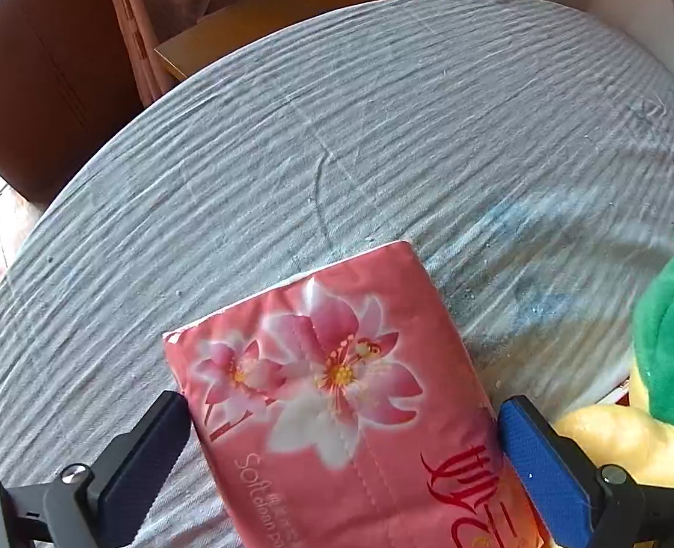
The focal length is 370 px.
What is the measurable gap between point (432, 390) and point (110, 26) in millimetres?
1254

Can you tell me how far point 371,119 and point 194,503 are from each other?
212mm

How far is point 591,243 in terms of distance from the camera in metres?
0.172

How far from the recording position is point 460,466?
9.2 cm

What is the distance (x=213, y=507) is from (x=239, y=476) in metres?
0.058

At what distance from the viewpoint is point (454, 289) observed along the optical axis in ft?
0.530

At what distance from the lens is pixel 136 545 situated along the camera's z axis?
4.59 inches

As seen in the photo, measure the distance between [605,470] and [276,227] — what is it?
0.518 ft

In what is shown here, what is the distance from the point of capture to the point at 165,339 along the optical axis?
0.361 ft

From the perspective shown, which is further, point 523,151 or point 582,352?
point 523,151

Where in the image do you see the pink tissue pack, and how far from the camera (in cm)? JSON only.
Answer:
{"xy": [343, 424], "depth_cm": 9.6}

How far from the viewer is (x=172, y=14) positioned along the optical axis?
736 mm

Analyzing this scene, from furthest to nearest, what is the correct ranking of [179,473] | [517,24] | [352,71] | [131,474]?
[517,24], [352,71], [179,473], [131,474]

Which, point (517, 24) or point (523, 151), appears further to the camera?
point (517, 24)

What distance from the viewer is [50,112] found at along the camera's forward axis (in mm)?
827

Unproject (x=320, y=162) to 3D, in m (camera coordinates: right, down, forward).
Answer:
(-0.008, -0.057, 0.183)

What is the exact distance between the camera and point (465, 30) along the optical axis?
234 millimetres

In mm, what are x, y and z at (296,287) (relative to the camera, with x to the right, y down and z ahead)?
(-12, 4, 109)
